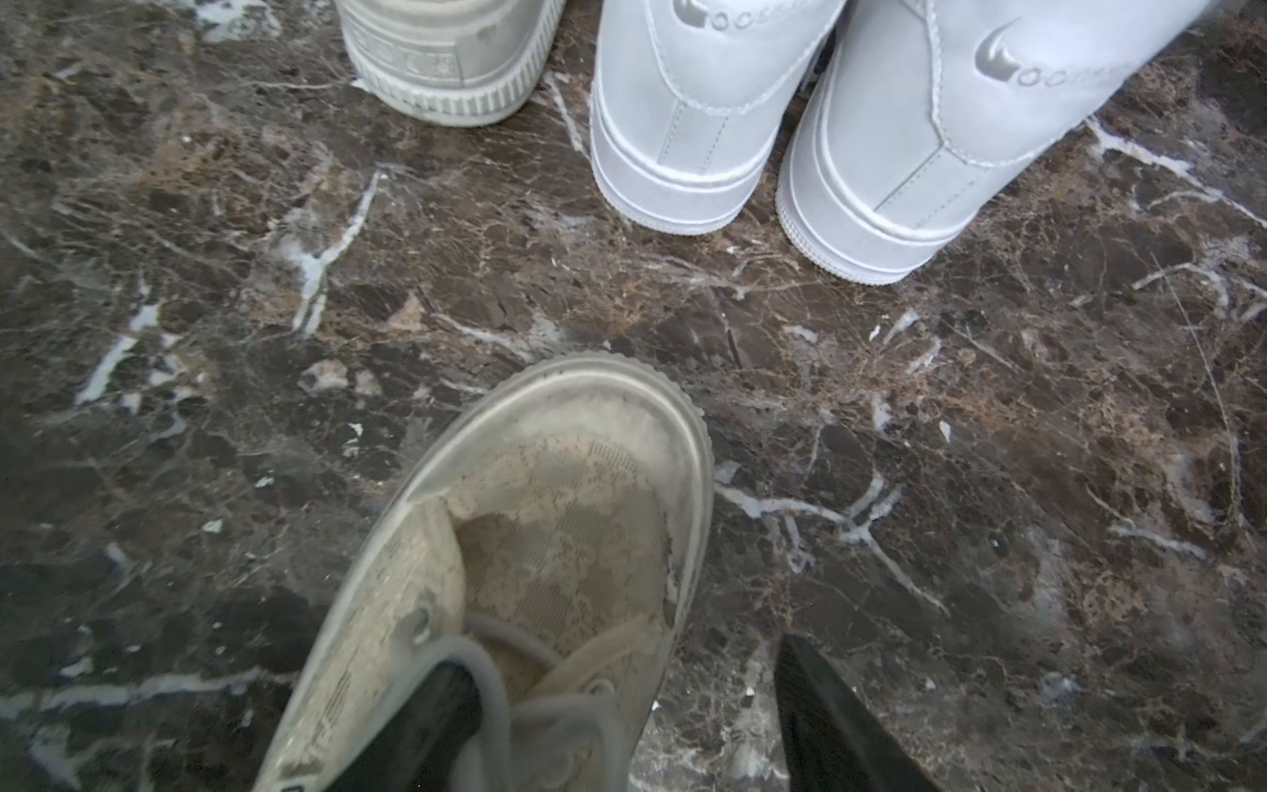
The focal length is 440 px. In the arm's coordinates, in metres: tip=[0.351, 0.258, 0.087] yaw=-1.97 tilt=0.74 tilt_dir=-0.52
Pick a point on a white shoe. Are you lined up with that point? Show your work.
White shoe: at (451, 61)
Going straight down, the gripper lands at: (609, 609)
Offset right in the image ~ -0.065 m
Offset up in the image ~ 0.183 m
Image right, in the arm's axes = (cos(yaw), sin(yaw)) = (cos(-1.97), sin(-1.97)) = (-0.389, -0.921)
Image up, in the arm's axes = (-sin(yaw), cos(yaw)) = (0.921, -0.389)
Move = offset right * image right + offset up * image up = -0.065 * (-0.389, -0.921) + 0.183 * (0.921, -0.389) = (0.194, -0.011) m
Target = tip + move = (0.351, 0.258) + (0.194, -0.011) = (0.545, 0.247) m
Length of the move = sqrt(0.194**2 + (-0.011)**2) = 0.194 m
Lined up (within 0.02 m)? 0.194 >= 0.02, so no
